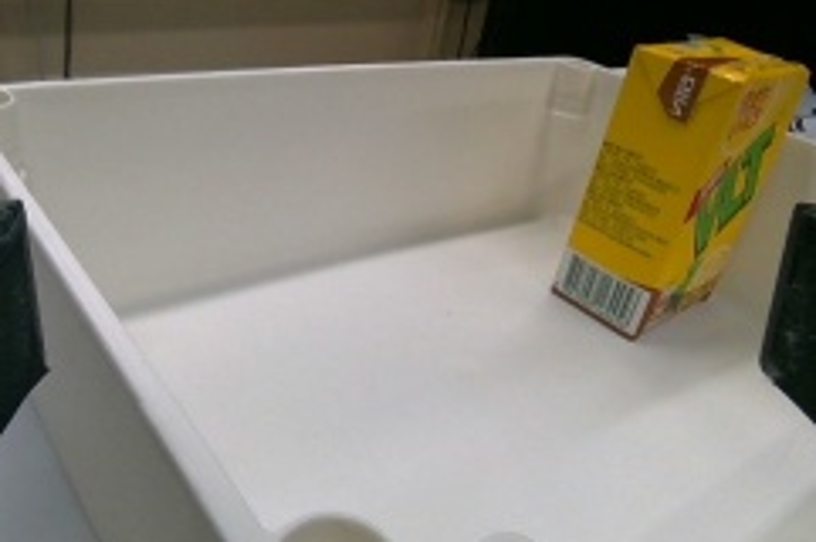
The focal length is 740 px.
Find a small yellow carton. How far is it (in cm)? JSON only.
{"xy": [712, 93], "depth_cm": 25.2}
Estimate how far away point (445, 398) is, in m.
0.248
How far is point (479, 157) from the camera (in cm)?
34.9
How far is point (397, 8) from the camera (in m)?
1.886
